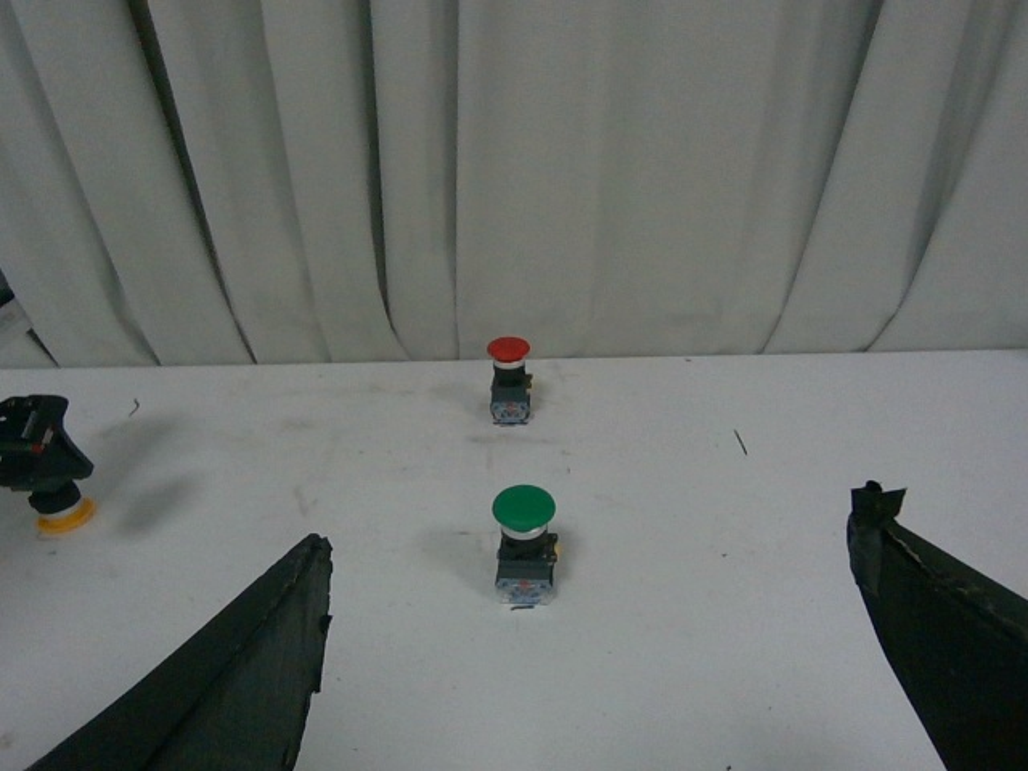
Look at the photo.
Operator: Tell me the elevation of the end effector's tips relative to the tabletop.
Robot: 10.4 inches
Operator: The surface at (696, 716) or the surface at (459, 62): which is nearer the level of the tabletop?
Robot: the surface at (696, 716)
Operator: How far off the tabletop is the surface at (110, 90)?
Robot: 11.3 inches
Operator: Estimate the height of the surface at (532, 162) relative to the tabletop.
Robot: 8.5 inches
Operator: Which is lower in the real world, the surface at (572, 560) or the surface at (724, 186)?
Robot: the surface at (572, 560)
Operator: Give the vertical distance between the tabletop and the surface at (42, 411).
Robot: 4.3 inches
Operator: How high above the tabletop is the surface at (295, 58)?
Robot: 12.1 inches
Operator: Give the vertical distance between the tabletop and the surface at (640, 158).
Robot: 8.5 inches
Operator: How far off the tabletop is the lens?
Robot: 13.2 inches
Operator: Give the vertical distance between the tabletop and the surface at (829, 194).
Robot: 7.2 inches
